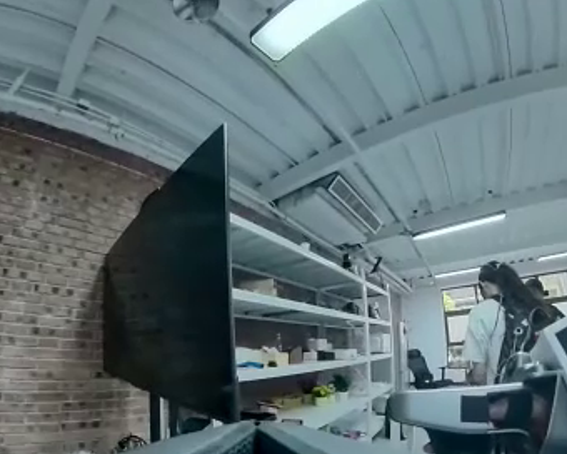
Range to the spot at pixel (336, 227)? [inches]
125.4 in, roughly.
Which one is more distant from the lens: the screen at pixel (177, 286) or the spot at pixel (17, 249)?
My answer is the spot at pixel (17, 249).
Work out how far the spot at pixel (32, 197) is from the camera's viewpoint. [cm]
Close to 109.8 cm.
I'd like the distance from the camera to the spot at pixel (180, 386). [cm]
The spot at pixel (180, 386) sits about 51.6 cm away.
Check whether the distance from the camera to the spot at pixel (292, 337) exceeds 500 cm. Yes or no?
No.
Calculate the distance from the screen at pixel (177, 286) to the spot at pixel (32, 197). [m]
Roughly 1.313 m.
